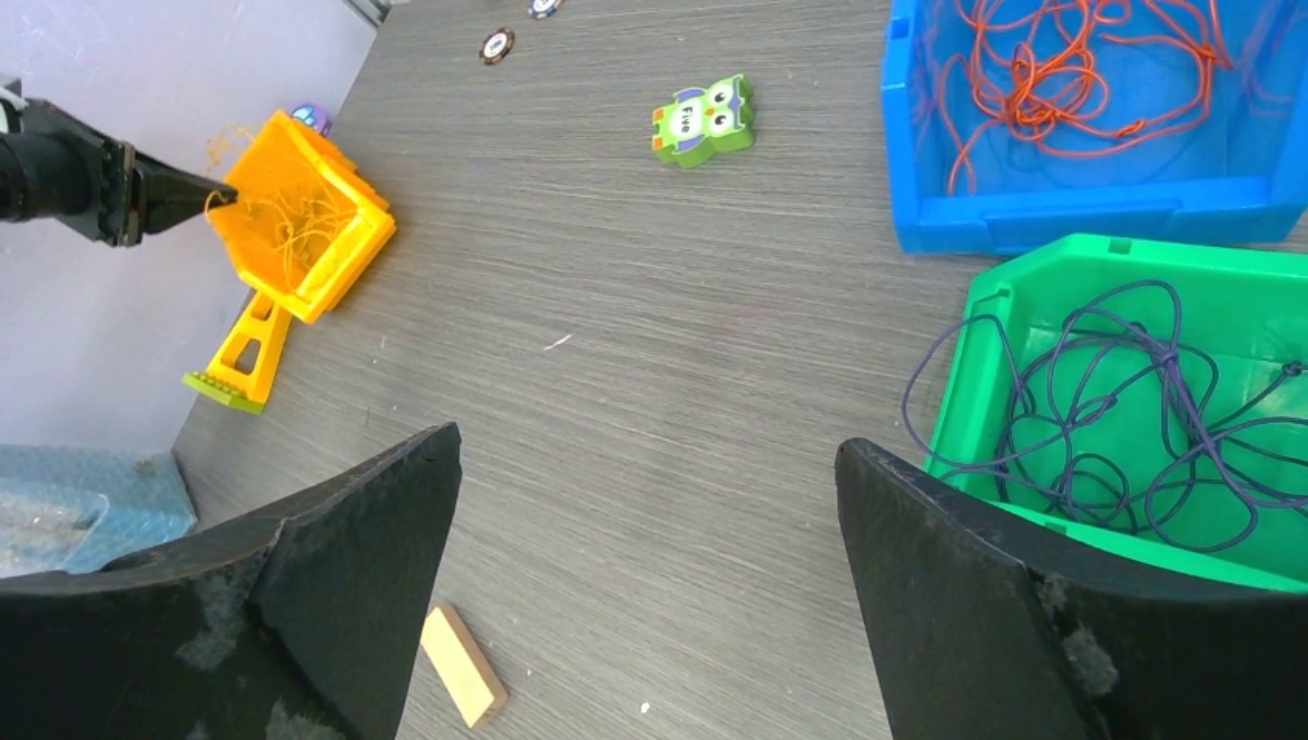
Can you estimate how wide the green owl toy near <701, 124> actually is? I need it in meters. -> 0.070 meters.
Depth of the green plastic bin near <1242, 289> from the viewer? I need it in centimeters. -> 23.9 centimeters.
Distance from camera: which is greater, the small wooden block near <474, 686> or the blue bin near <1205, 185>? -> The small wooden block.
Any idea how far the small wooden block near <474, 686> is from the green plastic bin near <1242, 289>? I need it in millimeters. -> 421 millimeters.
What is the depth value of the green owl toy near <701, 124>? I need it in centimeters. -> 45.2 centimeters.
